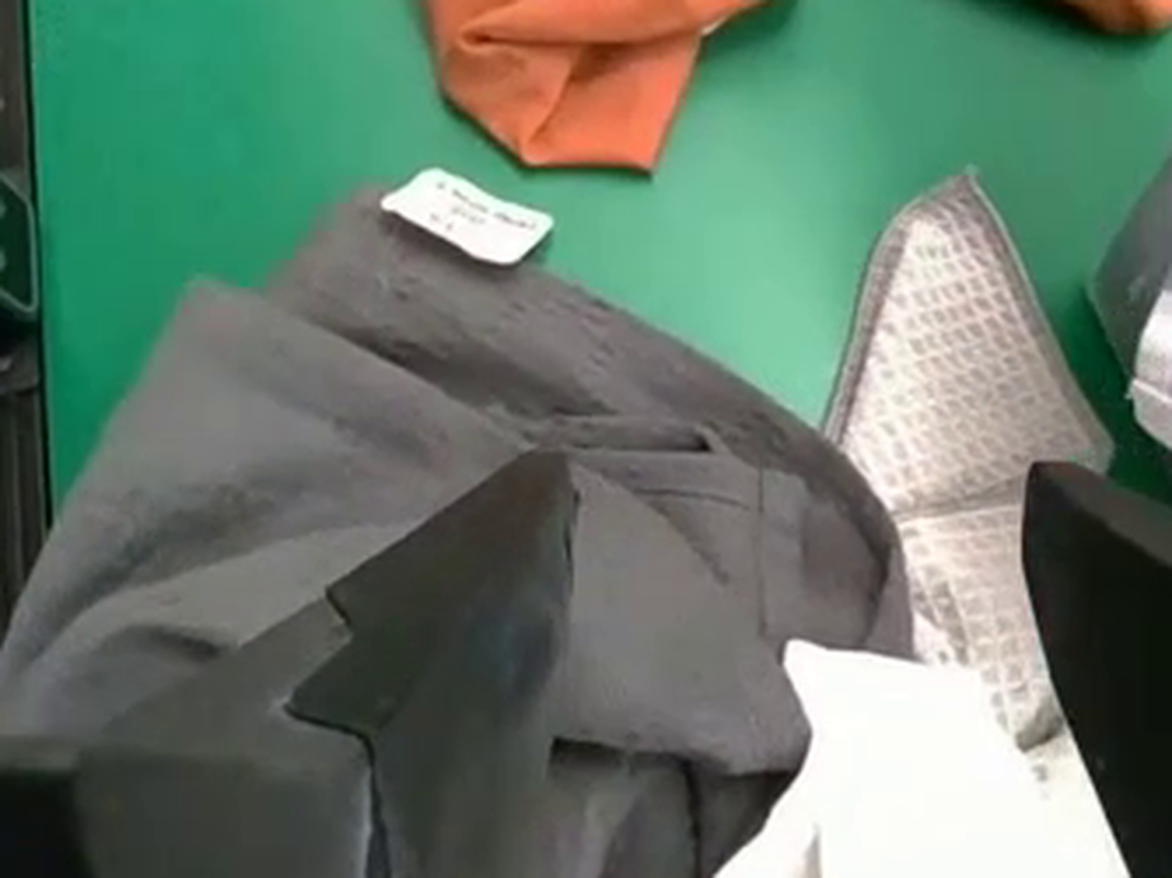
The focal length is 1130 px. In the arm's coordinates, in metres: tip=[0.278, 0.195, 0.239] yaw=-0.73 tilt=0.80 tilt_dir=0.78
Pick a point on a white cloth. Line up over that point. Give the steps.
White cloth: at (879, 809)
Going straight down, the gripper lands at: (690, 702)
Error right in the picture ≈ 0.047 m
Error up in the picture ≈ -0.024 m
Picture right, in the arm's axes = (cos(yaw), sin(yaw)) = (cos(-0.73), sin(-0.73)) = (0.745, -0.667)
Picture up, in the arm's axes = (-sin(yaw), cos(yaw)) = (0.667, 0.745)
Move = error right × picture right + error up × picture up = 0.047 × (0.745, -0.667) + (-0.024) × (0.667, 0.745) = (0.019, -0.049) m
Goal = tip + move = (0.278, 0.195) + (0.019, -0.049) = (0.297, 0.146) m
Length of the move = √(0.019² + (-0.049)²) = 0.053 m
Already lined up (within 0.02 m)? 0.053 ≥ 0.02, so no
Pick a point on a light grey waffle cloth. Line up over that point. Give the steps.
Light grey waffle cloth: at (967, 355)
Going straight down, the gripper lands at: (690, 702)
Error right in the picture ≈ 0.096 m
Error up in the picture ≈ 0.117 m
Picture right, in the arm's axes = (cos(yaw), sin(yaw)) = (cos(-0.73), sin(-0.73)) = (0.745, -0.667)
Picture up, in the arm's axes = (-sin(yaw), cos(yaw)) = (0.667, 0.745)
Move = error right × picture right + error up × picture up = 0.096 × (0.745, -0.667) + 0.117 × (0.667, 0.745) = (0.150, 0.023) m
Goal = tip + move = (0.278, 0.195) + (0.150, 0.023) = (0.428, 0.218) m
Length of the move = √(0.150² + 0.023²) = 0.152 m
Already lined up (within 0.02 m)? 0.152 ≥ 0.02, so no
